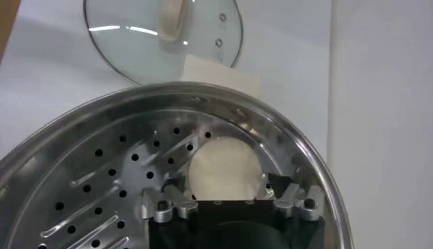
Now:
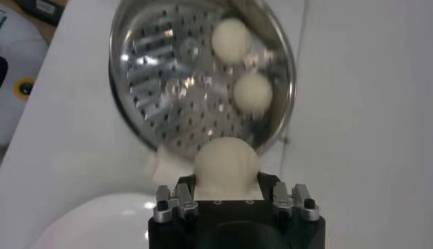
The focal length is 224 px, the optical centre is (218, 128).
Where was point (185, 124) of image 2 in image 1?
out of view
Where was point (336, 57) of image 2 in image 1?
[394, 118]
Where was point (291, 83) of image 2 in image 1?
out of view
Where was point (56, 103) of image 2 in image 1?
out of view
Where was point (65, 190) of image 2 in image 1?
out of view
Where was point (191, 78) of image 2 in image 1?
out of view
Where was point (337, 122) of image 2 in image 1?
[413, 234]
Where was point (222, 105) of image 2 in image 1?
out of view
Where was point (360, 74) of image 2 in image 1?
out of view
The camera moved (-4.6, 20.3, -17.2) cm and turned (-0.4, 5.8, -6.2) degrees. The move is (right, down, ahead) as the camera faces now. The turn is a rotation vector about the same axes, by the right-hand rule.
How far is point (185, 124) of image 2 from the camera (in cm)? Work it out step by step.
Same point in image 1: out of view, so can't triangulate
Depth ≈ 36.8 cm
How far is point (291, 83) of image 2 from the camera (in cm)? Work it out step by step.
Same point in image 1: out of view, so can't triangulate
Depth ≈ 39.1 cm
